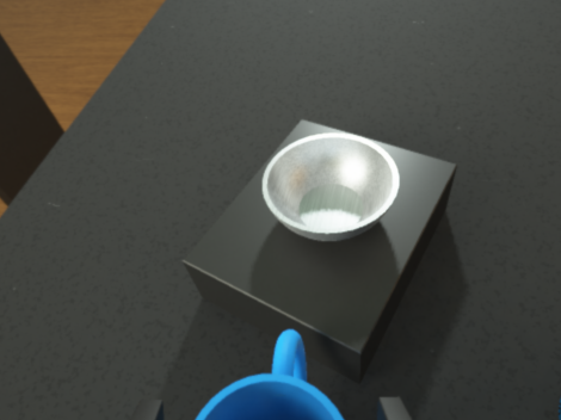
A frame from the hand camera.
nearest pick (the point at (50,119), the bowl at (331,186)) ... The bowl at (331,186)
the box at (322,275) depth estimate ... 0.272 meters
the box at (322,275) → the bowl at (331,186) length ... 0.071 meters
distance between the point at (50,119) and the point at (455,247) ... 1.567 meters
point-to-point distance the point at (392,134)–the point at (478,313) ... 0.191 meters
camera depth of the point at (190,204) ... 0.396 meters
